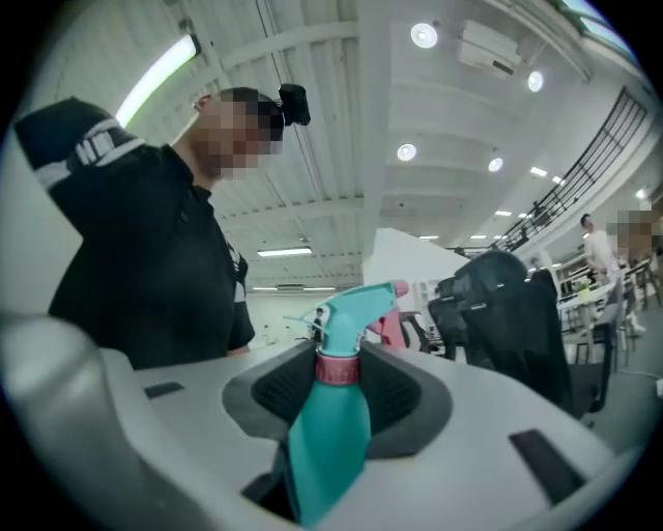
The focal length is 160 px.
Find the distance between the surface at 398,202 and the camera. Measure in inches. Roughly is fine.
208 inches.
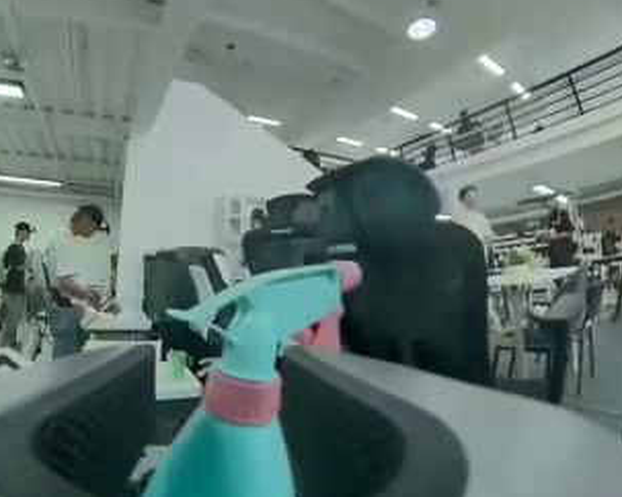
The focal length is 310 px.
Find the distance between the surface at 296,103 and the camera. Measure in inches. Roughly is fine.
254 inches.
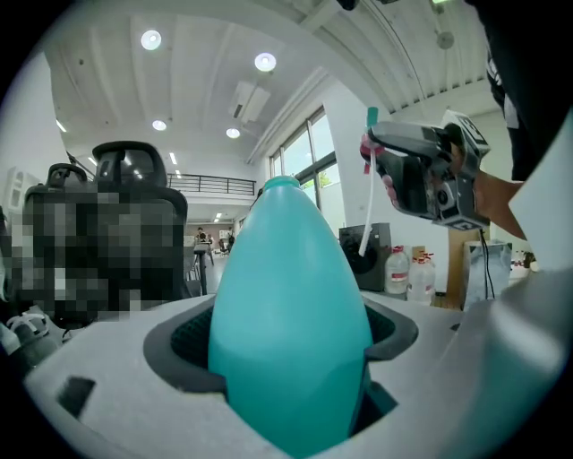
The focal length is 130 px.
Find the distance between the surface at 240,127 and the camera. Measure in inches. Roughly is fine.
172 inches.
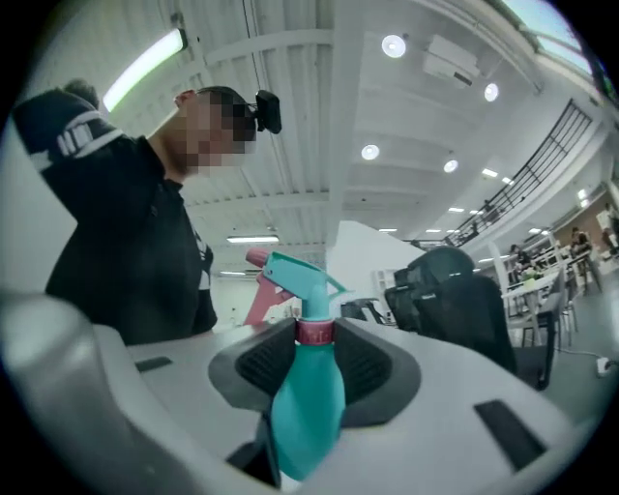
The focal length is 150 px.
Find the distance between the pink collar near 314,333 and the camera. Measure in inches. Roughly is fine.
4 inches.
